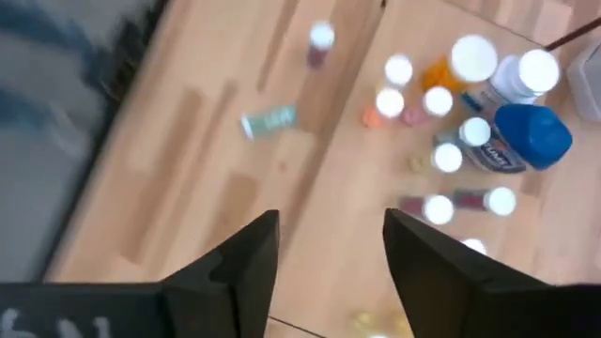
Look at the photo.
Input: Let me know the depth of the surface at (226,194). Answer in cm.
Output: The camera is 36.2 cm from the surface at (226,194).
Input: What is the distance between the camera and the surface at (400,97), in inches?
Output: About 10.9 in.
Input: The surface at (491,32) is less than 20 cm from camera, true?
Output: no
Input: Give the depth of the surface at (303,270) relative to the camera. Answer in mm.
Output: The camera is 321 mm from the surface at (303,270).
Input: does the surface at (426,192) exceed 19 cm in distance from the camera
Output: yes
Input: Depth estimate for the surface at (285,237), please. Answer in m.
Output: Roughly 0.337 m from the viewpoint.
